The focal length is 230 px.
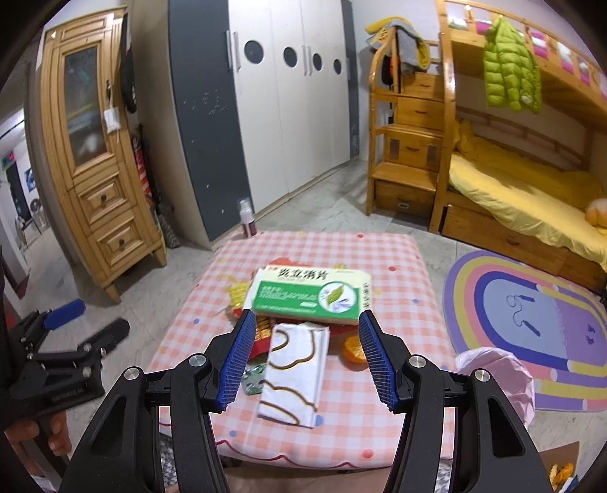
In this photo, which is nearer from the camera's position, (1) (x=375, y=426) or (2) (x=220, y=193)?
(1) (x=375, y=426)

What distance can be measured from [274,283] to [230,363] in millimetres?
236

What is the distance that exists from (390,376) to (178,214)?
1.47 meters

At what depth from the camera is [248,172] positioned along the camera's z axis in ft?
4.34

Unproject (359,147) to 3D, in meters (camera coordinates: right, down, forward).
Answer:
(0.650, -1.348, 2.586)

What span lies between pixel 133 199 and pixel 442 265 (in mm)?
1595

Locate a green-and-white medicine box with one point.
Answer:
(309, 296)

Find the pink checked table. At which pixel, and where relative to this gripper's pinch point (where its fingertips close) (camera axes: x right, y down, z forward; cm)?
(391, 266), offset (16.6, -2.1, 31.3)

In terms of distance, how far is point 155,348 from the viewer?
773 millimetres

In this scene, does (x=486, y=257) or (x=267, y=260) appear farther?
(x=486, y=257)

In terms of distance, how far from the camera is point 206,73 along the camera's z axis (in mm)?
808

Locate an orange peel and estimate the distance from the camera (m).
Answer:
(351,349), 0.278 m

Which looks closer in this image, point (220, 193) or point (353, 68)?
point (220, 193)

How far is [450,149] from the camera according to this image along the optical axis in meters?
0.97

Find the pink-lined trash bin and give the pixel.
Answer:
(496,376)

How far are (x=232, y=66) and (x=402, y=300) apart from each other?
1355 millimetres

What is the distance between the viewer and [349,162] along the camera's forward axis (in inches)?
97.92

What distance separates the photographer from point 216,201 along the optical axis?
3.910 ft

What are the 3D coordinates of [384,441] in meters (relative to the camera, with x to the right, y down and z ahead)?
(0.088, 0.208, 0.195)

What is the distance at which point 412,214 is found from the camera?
1433mm

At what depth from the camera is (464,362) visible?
0.39 metres
